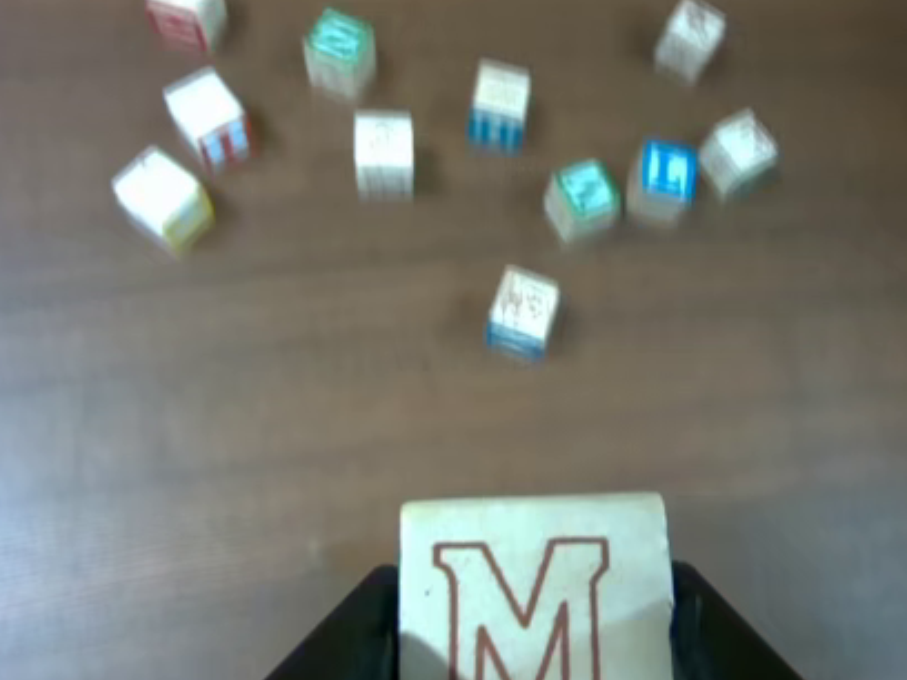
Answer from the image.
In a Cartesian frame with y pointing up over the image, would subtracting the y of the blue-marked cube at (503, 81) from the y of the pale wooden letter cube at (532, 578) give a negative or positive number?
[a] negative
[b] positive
[a]
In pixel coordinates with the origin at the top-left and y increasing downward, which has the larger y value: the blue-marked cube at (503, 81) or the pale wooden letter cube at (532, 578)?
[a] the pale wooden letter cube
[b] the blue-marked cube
[a]
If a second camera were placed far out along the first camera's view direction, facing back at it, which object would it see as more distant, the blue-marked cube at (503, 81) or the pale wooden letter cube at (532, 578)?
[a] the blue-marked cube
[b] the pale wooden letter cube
[b]
